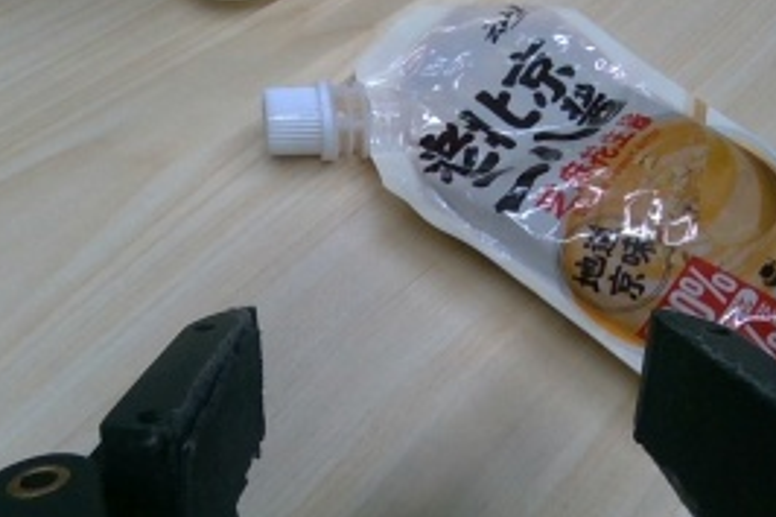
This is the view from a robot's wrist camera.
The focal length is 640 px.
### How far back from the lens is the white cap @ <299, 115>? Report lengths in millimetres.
163 millimeters

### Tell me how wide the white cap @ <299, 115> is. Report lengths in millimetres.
18 millimeters

